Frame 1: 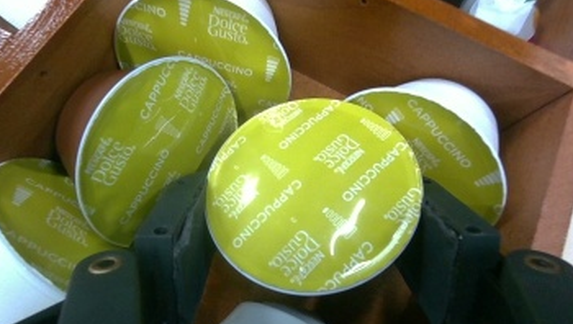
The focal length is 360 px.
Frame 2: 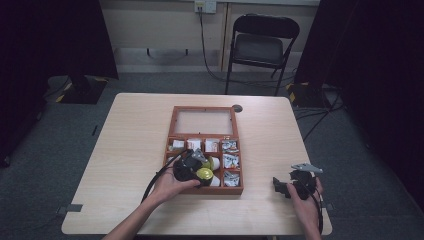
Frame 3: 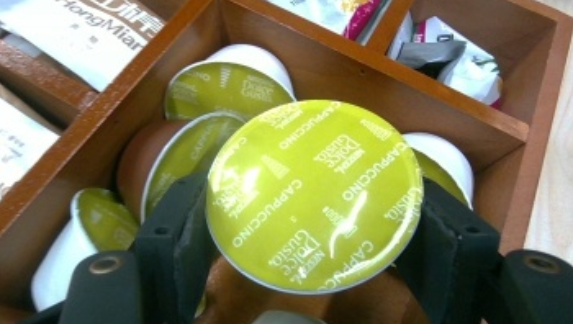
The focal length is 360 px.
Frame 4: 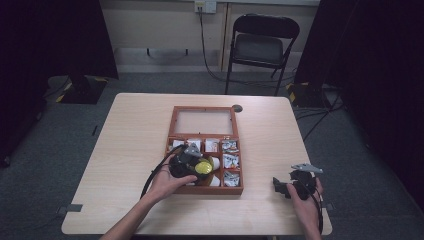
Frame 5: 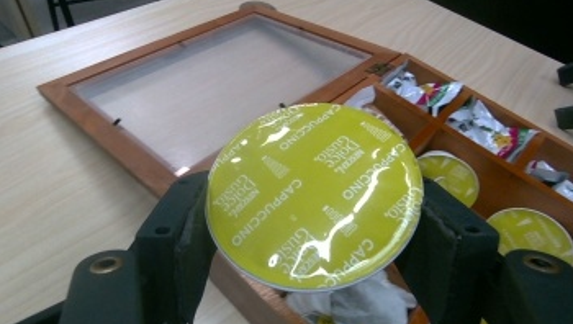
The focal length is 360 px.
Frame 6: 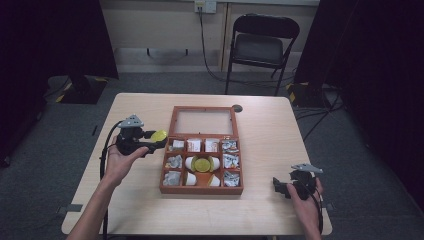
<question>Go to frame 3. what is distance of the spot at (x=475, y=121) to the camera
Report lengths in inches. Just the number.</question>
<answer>4.9</answer>
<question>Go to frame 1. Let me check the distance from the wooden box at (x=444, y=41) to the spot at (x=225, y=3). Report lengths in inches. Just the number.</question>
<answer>2.4</answer>
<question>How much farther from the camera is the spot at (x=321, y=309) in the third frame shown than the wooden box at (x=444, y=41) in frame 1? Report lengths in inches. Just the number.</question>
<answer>1.4</answer>
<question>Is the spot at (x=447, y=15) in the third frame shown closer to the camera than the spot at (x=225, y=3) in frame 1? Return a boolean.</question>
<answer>False</answer>
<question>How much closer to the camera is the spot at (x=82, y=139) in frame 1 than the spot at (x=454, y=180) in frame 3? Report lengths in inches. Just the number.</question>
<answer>1.0</answer>
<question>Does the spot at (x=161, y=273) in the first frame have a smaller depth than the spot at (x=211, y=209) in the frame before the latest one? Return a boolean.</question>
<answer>True</answer>
